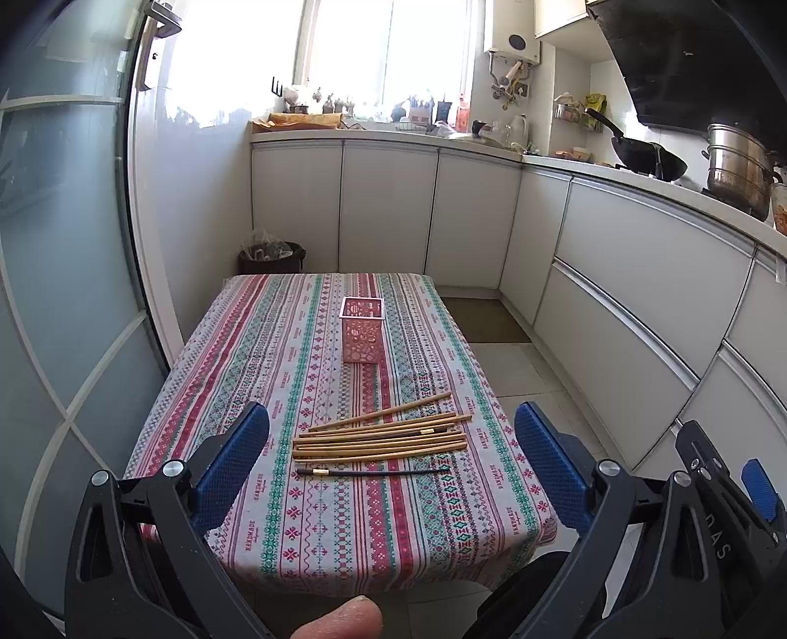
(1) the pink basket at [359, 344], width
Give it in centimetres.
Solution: 6.6 centimetres
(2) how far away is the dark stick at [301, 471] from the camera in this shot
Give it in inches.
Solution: 13.1 inches
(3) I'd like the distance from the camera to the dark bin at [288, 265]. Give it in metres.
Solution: 1.083 metres
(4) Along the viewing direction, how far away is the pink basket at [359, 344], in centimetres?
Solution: 52.0 centimetres
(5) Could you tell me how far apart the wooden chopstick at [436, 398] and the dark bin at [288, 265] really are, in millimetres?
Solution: 837 millimetres
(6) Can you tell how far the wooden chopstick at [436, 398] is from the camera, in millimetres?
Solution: 474 millimetres
